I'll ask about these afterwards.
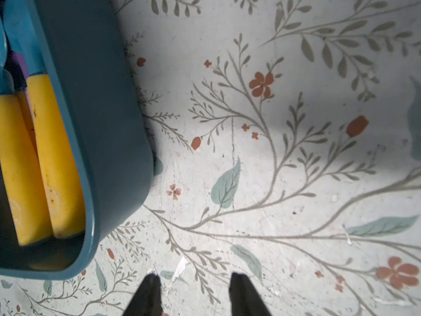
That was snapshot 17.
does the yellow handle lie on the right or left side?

left

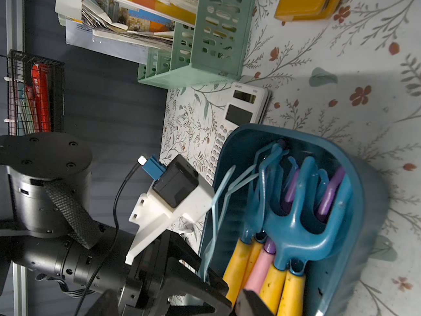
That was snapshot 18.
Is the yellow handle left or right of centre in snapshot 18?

right

